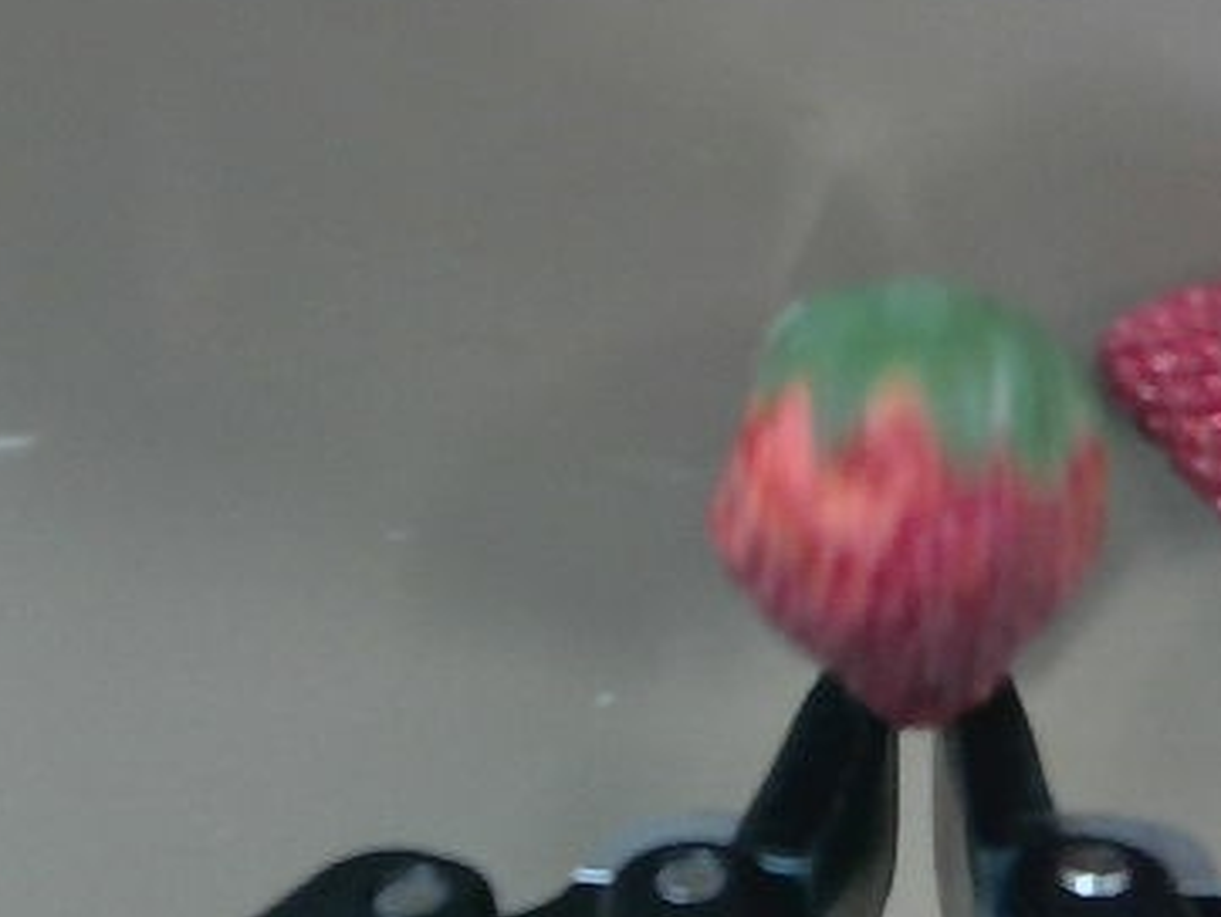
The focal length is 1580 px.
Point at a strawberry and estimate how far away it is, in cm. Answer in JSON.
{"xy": [911, 482], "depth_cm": 12.1}
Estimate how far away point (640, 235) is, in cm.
13.5
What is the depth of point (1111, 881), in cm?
11.3
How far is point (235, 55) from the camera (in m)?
0.124
